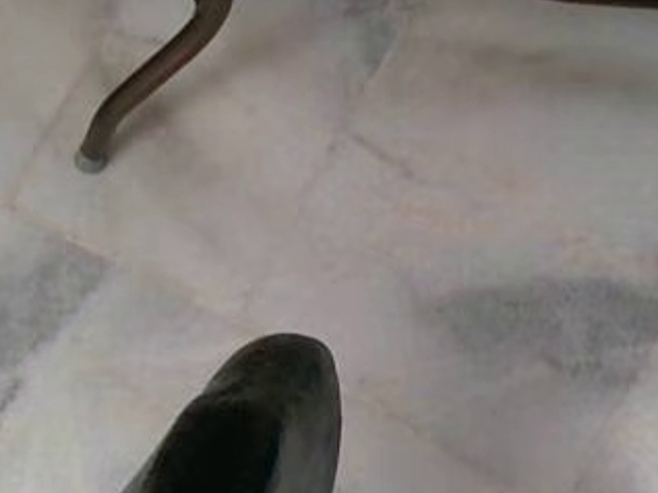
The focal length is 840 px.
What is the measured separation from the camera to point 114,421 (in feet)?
2.46

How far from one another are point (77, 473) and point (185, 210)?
0.25 metres

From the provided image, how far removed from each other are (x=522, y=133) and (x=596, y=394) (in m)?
0.23

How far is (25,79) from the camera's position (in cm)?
90.0

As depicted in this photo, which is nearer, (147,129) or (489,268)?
(489,268)

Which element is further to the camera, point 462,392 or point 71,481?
point 71,481

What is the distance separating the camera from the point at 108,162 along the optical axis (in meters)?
0.83

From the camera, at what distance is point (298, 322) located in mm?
713

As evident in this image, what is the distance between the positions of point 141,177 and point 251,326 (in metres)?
0.19

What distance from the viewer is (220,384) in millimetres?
85

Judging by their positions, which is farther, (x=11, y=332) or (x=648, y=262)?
(x=11, y=332)

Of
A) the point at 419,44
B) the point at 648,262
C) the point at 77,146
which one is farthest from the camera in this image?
the point at 77,146

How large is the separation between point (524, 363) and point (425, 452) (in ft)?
0.34

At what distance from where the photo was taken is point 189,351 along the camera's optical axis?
2.441 ft

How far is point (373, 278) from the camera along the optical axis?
27.62 inches

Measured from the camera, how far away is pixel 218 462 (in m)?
0.07

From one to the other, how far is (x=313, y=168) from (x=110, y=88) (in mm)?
241

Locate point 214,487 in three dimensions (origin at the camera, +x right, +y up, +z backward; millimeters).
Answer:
(-9, -19, -64)

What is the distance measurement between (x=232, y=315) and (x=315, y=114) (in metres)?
0.19

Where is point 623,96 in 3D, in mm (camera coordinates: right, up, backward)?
(242, 123, -668)

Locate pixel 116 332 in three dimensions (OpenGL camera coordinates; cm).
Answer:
(-18.8, -7.9, -77.5)

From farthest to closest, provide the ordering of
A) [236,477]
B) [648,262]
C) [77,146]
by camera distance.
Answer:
[77,146] → [648,262] → [236,477]

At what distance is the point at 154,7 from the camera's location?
86.8cm
